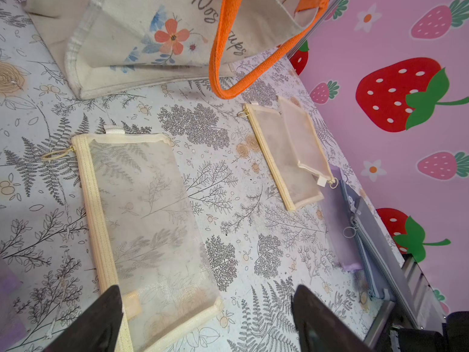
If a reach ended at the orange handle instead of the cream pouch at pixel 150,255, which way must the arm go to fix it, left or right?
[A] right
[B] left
B
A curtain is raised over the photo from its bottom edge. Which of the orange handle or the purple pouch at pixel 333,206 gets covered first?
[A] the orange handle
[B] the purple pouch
B
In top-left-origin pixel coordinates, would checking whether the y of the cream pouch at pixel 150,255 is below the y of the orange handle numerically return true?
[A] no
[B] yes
A
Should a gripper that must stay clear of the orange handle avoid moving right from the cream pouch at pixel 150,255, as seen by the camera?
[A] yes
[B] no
A
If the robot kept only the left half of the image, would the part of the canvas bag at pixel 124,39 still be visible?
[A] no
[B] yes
B
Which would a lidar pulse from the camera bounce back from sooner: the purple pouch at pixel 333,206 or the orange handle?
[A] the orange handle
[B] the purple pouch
A
